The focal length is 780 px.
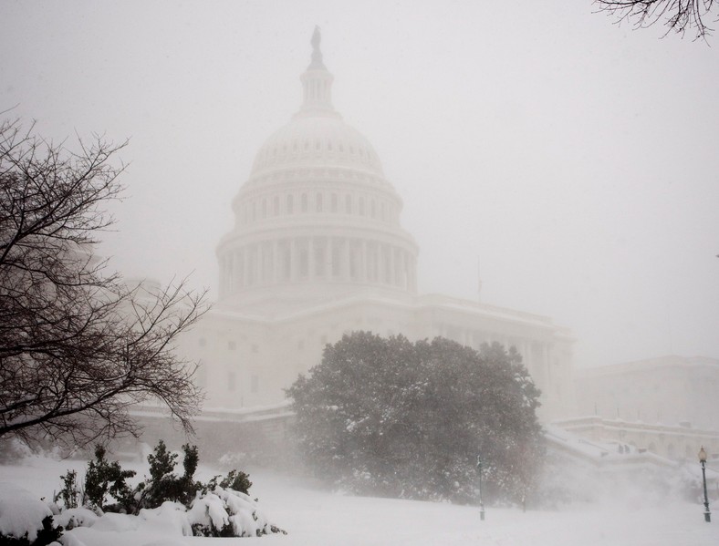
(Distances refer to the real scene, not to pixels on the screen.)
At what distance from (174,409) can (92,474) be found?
10.8ft

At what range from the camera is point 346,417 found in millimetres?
40938

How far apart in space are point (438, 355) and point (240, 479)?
83.3 feet

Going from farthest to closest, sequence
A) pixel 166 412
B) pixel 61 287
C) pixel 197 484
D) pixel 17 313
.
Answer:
pixel 166 412 > pixel 197 484 > pixel 61 287 > pixel 17 313

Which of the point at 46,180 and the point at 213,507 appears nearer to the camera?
the point at 46,180

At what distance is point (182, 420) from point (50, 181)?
4.82 meters

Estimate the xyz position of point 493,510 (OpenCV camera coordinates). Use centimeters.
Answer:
(600, 1069, 3516)

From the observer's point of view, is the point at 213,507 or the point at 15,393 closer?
the point at 15,393

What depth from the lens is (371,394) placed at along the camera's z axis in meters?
41.0

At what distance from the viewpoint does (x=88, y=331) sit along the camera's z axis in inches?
554

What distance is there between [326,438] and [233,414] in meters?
16.4

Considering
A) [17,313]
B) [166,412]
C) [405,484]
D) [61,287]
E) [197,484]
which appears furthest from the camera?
[166,412]

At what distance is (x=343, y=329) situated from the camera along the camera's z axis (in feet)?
249

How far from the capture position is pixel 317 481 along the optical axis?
42.8 meters

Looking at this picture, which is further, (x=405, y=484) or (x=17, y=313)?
(x=405, y=484)

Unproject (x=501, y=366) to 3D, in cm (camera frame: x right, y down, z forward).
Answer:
(808, 536, 4462)

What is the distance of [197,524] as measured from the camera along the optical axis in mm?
16062

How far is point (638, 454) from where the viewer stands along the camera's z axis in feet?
178

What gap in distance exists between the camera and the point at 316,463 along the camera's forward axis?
4091 cm

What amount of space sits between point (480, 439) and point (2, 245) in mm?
30785

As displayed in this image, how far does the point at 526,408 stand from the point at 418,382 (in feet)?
24.0

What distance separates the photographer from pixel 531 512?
121 ft

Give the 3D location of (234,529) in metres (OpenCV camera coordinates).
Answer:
(-2.60, 5.35, 16.34)
